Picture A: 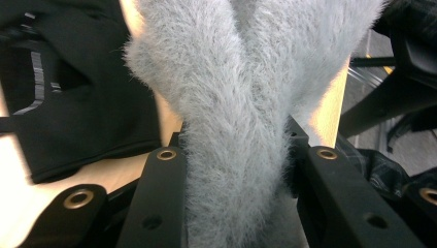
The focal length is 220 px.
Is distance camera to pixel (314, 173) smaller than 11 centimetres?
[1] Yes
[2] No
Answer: [1] Yes
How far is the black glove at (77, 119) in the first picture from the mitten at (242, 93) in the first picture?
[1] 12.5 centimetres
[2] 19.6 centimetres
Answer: [1] 12.5 centimetres
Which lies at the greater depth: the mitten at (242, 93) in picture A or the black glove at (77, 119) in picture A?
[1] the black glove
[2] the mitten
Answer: [1] the black glove
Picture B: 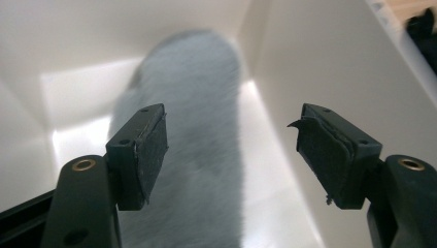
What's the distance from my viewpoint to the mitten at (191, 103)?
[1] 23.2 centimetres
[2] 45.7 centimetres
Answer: [1] 23.2 centimetres
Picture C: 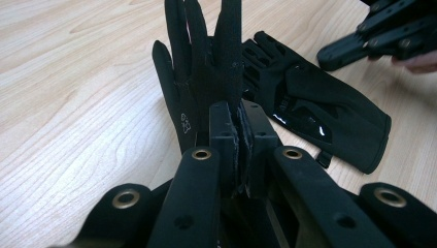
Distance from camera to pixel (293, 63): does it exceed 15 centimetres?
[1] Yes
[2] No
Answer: [1] Yes
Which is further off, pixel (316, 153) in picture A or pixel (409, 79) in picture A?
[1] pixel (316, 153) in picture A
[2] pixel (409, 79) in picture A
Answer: [2] pixel (409, 79) in picture A
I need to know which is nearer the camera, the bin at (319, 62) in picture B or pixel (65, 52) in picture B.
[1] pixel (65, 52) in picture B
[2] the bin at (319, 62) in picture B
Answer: [2] the bin at (319, 62) in picture B
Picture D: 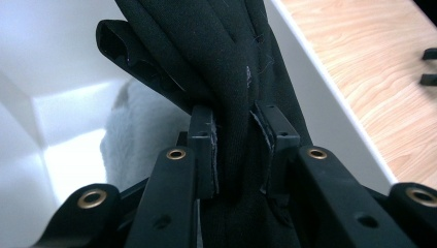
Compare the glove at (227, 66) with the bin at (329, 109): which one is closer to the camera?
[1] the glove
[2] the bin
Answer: [1] the glove
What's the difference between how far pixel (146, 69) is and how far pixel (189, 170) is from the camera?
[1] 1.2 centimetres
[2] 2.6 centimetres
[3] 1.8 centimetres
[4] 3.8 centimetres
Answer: [4] 3.8 centimetres
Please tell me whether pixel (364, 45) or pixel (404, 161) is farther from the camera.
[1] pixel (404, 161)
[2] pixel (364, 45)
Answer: [2] pixel (364, 45)
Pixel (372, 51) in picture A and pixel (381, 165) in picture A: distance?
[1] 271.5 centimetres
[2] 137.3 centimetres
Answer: [2] 137.3 centimetres
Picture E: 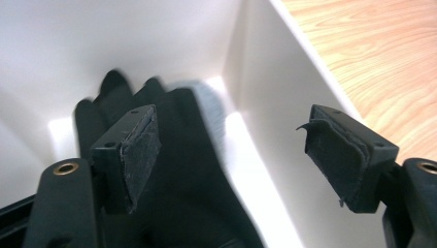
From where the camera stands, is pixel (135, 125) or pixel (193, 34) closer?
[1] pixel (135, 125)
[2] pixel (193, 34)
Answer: [1] pixel (135, 125)
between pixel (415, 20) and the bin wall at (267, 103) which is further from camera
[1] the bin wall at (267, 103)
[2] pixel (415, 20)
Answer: [2] pixel (415, 20)
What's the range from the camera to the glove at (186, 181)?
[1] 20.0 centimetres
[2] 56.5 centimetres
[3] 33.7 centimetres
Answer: [1] 20.0 centimetres
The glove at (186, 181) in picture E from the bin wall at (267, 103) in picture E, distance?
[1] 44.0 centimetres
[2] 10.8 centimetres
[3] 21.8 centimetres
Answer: [2] 10.8 centimetres
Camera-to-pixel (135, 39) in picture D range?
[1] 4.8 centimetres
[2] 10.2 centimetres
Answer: [2] 10.2 centimetres
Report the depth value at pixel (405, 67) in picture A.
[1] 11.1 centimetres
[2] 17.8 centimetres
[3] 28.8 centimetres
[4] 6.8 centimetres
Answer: [3] 28.8 centimetres
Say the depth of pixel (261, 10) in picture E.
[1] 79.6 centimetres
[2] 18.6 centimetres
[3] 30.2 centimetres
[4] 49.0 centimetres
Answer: [2] 18.6 centimetres
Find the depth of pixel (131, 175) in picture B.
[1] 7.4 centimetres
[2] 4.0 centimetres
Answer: [1] 7.4 centimetres
